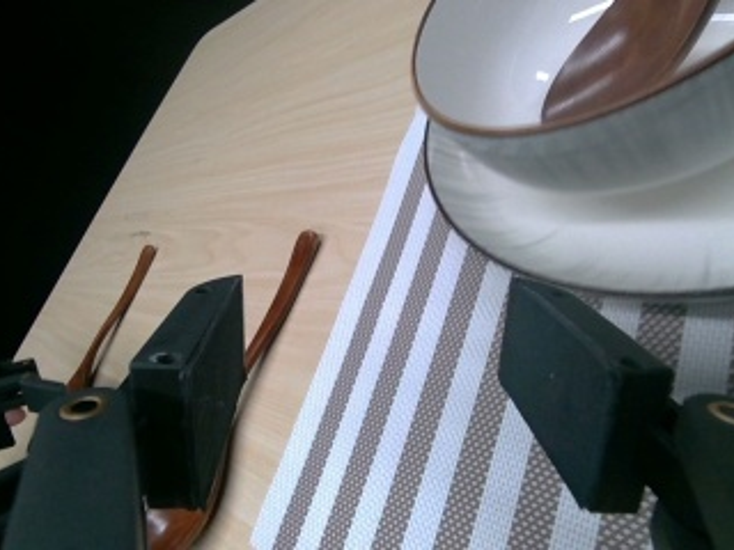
If you stretched a string from the point at (x=459, y=26) straight to the point at (x=365, y=150), how long would it be (cm)? Answer in a sentence.

That's roughly 12.6 centimetres.

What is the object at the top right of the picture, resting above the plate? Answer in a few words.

A white bowl with a brown rim

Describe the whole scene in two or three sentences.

A light wooden table holds a grey and white striped placemat with a white plate and a bowl stacked on it. A brown wooden utensil rests in the bowl, and two more lie on the bare wood to the left. The dark jaws of a gripper reach in from the bottom corners.

How long would a straight line from the white plate at (x=643, y=225) to the point at (x=631, y=44) be (cm)? Tell me briefly.

Best guess: 5.4 centimetres.

The point at (x=365, y=150) and the point at (x=216, y=349): which one is nearer to the camera? Tell me briefly.

Closer: the point at (x=216, y=349)

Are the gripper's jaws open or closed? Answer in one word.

Open

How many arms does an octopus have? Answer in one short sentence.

An octopus has eight arms.

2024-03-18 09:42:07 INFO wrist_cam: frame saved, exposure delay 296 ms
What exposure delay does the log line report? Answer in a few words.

296 ms

